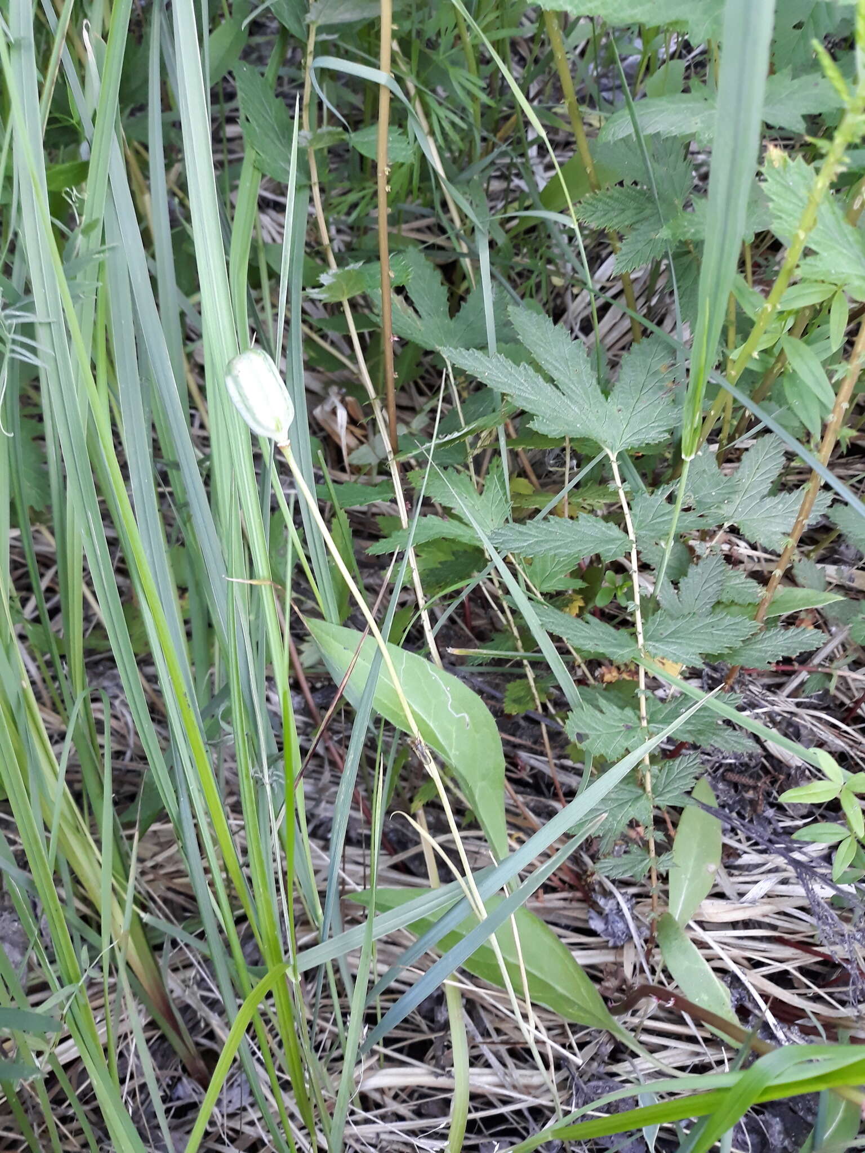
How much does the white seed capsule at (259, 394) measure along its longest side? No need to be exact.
3 centimetres
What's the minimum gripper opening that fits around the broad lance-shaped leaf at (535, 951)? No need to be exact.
3 centimetres
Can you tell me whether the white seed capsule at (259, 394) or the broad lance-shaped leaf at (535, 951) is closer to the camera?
the white seed capsule
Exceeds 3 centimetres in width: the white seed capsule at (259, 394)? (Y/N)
N
